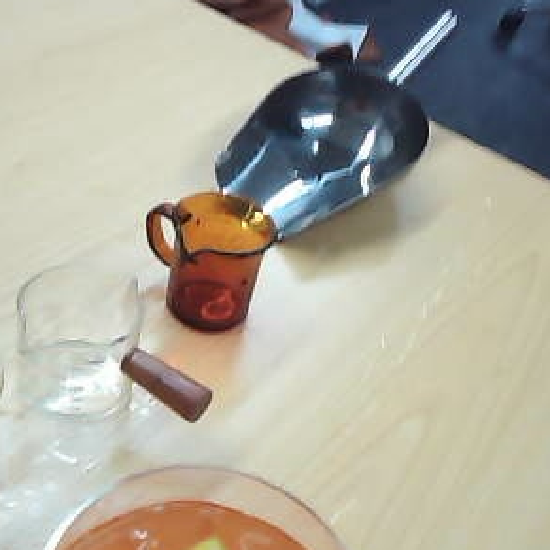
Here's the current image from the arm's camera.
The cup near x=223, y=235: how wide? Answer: About 2.4 in.
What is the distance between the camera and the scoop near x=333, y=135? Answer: About 25.3 in.
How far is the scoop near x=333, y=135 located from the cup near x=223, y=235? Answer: About 7.9 in.
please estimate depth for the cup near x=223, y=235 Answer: About 19.0 in.
